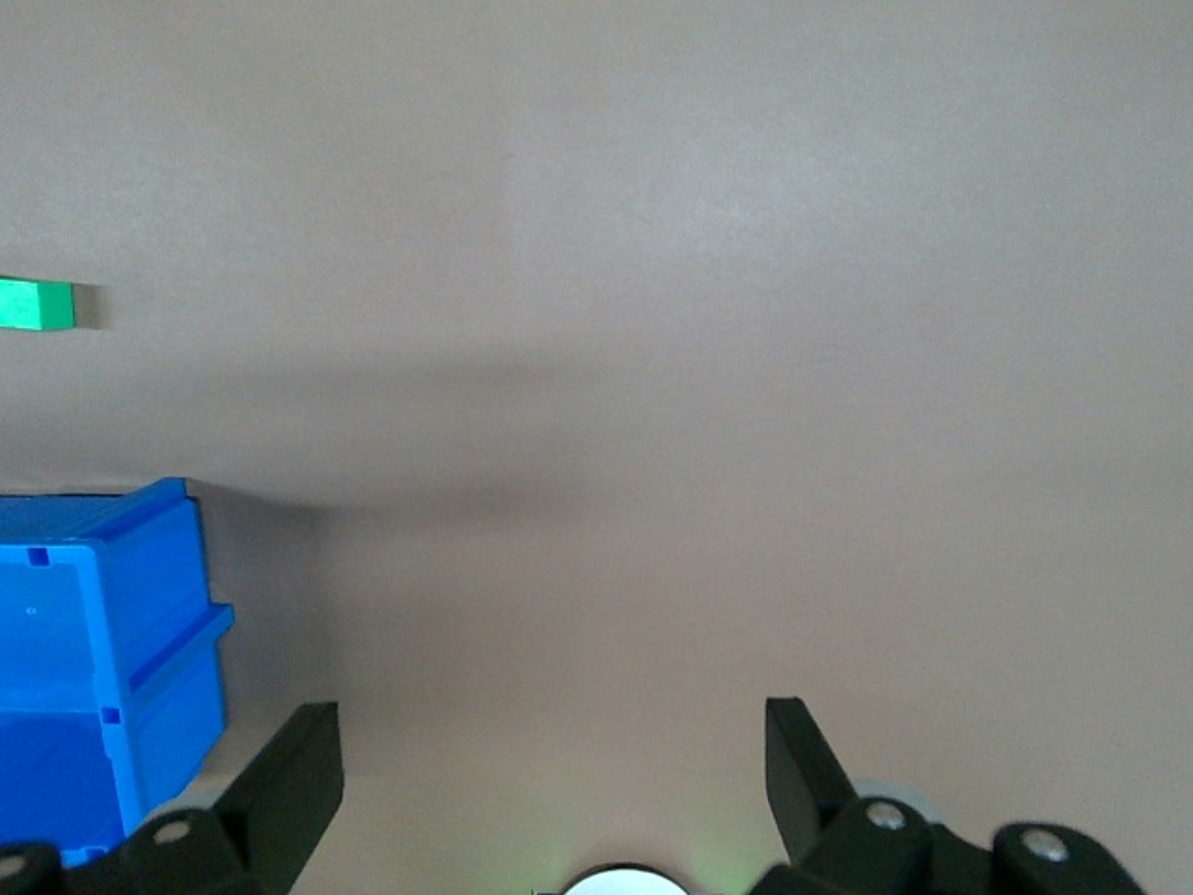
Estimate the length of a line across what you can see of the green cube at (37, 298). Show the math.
Real size ≈ 3.4 cm
Edge pixels: (37, 282), (37, 329)
Size in the image = 329 - 282 = 47 px
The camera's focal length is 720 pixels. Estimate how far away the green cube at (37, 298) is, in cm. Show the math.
Distance from the camera = focal length × real size / size in the image = 720 × 3.4 / 47 = 52.1 cm
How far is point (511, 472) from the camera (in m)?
0.590
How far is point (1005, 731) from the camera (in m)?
0.640
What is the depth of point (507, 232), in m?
0.543
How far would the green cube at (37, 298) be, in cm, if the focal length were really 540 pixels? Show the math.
Distance from the camera = focal length × real size / size in the image = 540 × 3.4 / 47 = 39.1 cm
